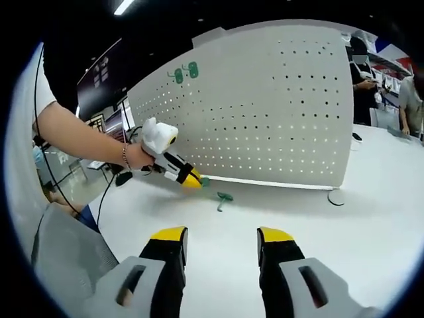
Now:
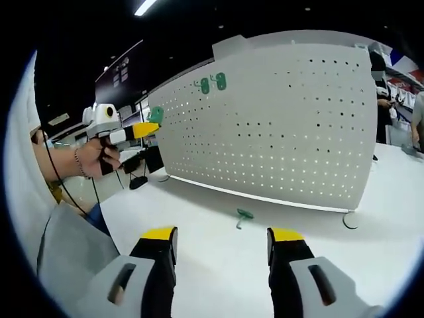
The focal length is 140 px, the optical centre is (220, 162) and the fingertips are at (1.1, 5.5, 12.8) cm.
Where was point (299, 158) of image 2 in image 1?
[276, 137]
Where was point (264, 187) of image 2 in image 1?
[242, 169]
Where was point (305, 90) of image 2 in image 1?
[279, 73]
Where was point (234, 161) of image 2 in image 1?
[210, 145]
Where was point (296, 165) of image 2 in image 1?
[273, 144]
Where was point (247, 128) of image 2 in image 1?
[223, 112]
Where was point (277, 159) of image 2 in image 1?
[253, 140]
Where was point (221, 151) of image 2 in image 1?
[198, 137]
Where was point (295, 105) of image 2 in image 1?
[270, 87]
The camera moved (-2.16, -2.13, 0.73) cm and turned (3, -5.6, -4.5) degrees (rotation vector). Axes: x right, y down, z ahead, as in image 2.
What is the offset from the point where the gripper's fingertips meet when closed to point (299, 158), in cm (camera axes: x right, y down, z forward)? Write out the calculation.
Same point in image 1: (276, 137)
Lens distortion: too large to triangulate
Depth by eye ≈ 26.6 cm
Right of the camera ≈ 17.0 cm
Down from the camera ≈ -0.9 cm
Offset = (right, down, depth) − fingertips = (17.0, -0.9, 26.6) − (1.1, 5.5, 12.8) = (15.9, -6.4, 13.8) cm
Would closing now pinch that exact spot? no
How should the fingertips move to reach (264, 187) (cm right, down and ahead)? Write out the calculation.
Same point in image 1: (242, 169)
Lens distortion: small
Corrected for the turn = (242, 169) rotated by (-3, 5.6, 4.5) degrees = (255, 179)
Shift in x = 255 − 264 = -9 px, too small to triangulate
Depth by eye ≈ 34.8 cm
Right of the camera ≈ 11.4 cm
Down from the camera ≈ 6.3 cm
Offset = (right, down, depth) − fingertips = (11.4, 6.3, 34.8) − (1.1, 5.5, 12.8) = (10.3, 0.8, 22.0) cm
Would closing now pinch that exact spot? no
